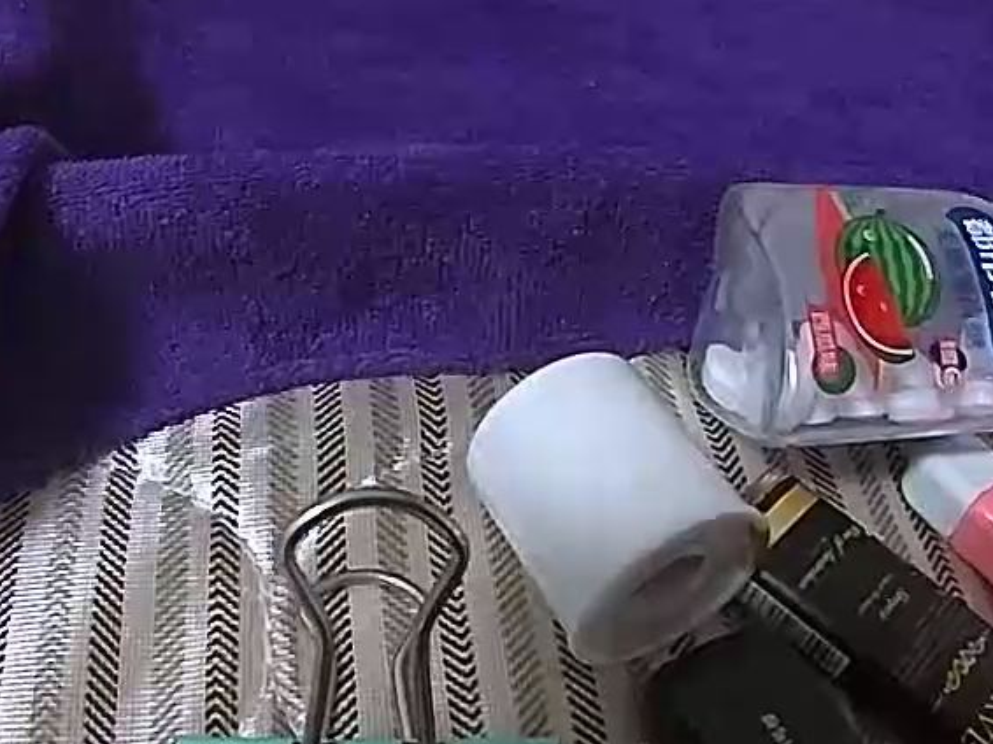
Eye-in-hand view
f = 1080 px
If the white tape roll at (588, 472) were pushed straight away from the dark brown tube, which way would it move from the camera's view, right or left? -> left
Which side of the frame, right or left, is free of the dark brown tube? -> left
